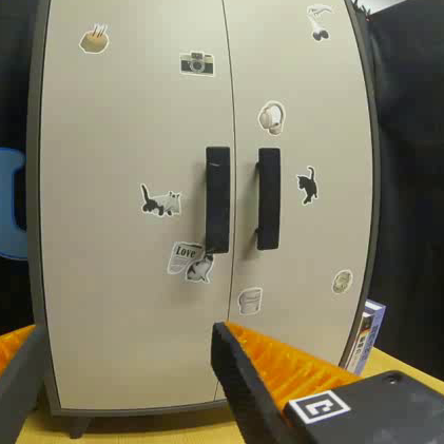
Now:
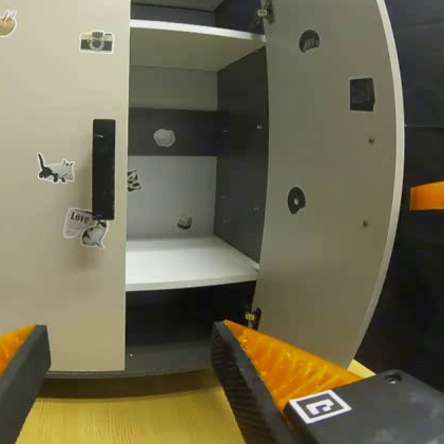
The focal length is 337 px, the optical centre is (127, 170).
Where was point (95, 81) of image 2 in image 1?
[198, 106]
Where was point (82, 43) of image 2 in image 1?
[182, 64]
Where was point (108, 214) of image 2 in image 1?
[220, 248]
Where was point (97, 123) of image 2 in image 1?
[211, 151]
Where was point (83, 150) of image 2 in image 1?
[192, 180]
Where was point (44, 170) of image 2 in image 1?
[149, 202]
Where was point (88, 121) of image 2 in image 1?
[199, 149]
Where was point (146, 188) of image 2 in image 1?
hidden
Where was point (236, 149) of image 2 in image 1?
hidden
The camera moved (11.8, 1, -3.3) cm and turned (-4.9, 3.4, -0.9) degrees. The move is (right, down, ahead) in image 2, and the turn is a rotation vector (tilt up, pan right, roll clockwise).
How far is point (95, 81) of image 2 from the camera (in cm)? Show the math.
Same point in image 1: (198, 106)
Lens distortion: too large to triangulate
Estimated depth ≈ 45.8 cm
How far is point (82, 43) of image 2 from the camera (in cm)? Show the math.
Same point in image 1: (182, 64)
Lens distortion: too large to triangulate
Estimated depth ≈ 45.2 cm
